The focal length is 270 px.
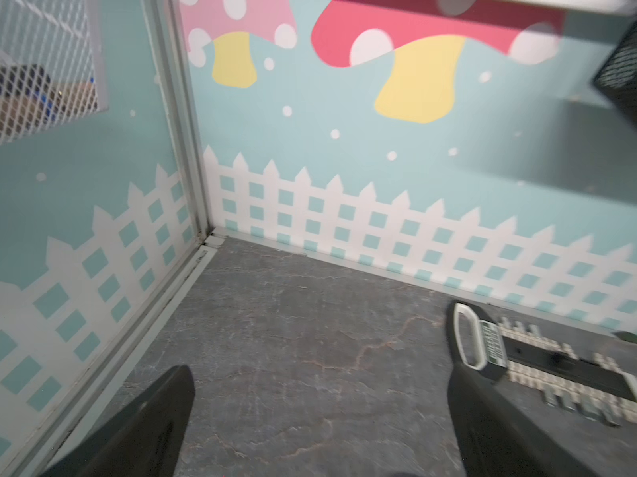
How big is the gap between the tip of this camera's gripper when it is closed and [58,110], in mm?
201

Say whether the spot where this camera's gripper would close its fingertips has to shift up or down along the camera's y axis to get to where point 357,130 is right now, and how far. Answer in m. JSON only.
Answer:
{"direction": "up", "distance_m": 0.206}

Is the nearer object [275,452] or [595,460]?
[275,452]

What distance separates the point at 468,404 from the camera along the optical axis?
0.081 metres

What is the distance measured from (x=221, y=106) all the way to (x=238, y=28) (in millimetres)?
110

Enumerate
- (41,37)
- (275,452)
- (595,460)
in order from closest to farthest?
(41,37), (275,452), (595,460)

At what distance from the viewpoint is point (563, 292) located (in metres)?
0.508

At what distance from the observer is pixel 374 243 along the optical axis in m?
0.533

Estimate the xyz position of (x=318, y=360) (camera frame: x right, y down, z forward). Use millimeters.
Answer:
(1, 165, 391)

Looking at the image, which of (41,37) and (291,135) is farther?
(291,135)

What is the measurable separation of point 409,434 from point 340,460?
0.091 meters

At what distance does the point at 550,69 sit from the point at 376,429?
1.545 ft

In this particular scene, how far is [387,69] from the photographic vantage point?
35.8cm

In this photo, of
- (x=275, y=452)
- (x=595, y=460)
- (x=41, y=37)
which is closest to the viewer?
(x=41, y=37)

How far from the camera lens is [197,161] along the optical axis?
1.613ft

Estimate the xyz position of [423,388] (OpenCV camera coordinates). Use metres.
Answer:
(0.148, 0.197, 0.382)

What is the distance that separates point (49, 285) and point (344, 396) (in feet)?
1.254

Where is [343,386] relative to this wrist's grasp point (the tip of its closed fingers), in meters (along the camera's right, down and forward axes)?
(0.034, 0.142, 0.273)

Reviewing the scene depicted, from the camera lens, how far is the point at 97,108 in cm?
17.0

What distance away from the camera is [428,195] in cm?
45.1

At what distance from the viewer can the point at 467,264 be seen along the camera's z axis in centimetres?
51.6

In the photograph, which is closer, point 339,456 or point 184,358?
point 339,456

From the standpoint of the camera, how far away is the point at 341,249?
0.558m

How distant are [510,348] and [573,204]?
0.230 meters

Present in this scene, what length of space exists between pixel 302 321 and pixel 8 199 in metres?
0.362

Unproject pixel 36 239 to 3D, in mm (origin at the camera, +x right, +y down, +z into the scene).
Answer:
(-305, 1, 288)

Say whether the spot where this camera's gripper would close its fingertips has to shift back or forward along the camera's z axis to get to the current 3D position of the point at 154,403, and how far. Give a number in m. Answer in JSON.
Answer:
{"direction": "back", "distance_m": 0.017}
